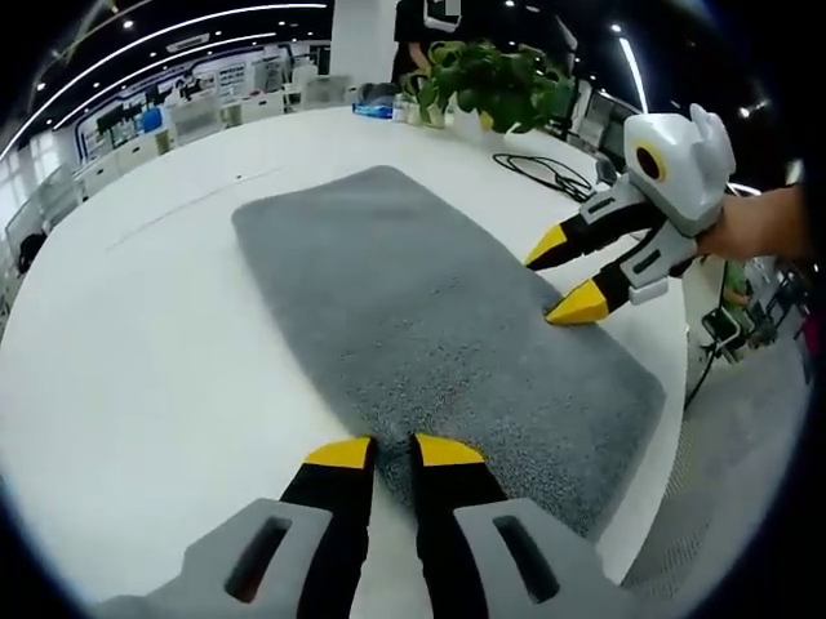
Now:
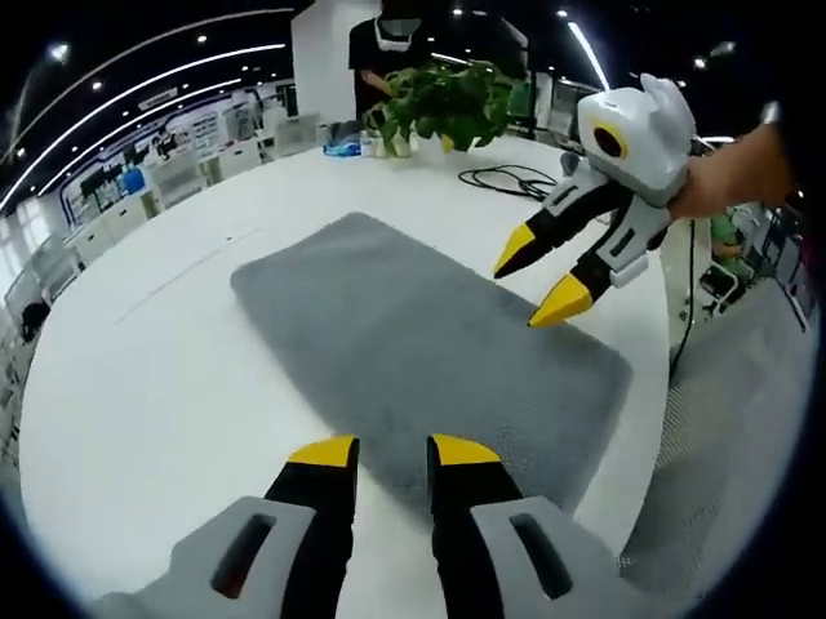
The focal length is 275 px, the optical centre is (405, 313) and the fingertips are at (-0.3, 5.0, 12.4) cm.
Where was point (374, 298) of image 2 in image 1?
[396, 259]
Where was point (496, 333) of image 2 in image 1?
[521, 321]
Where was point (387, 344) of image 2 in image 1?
[404, 313]
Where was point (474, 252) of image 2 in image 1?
[510, 234]
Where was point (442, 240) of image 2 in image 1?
[476, 212]
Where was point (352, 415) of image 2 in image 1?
[350, 387]
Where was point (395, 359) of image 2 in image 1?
[410, 331]
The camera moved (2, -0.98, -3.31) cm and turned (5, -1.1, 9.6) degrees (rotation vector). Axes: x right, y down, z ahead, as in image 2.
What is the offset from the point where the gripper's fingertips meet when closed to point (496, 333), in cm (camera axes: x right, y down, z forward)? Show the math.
In image 1: (521, 321)
Lens distortion: too large to triangulate
Estimated depth ~ 22.7 cm
Right of the camera ~ 7.8 cm
Down from the camera ~ 1.7 cm
Offset = (right, down, depth) - fingertips = (7.8, 1.7, 22.7) - (-0.3, 5.0, 12.4) = (8.1, -3.3, 10.3) cm
Is that point where the fingertips would close? no
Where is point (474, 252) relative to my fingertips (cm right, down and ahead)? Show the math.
In image 1: (510, 234)
Lens distortion: too large to triangulate
Estimated depth ~ 32.2 cm
Right of the camera ~ 8.4 cm
Down from the camera ~ -7.5 cm
Offset = (right, down, depth) - fingertips = (8.4, -7.5, 32.2) - (-0.3, 5.0, 12.4) = (8.7, -12.5, 19.8) cm
Is that point where the fingertips would close? no
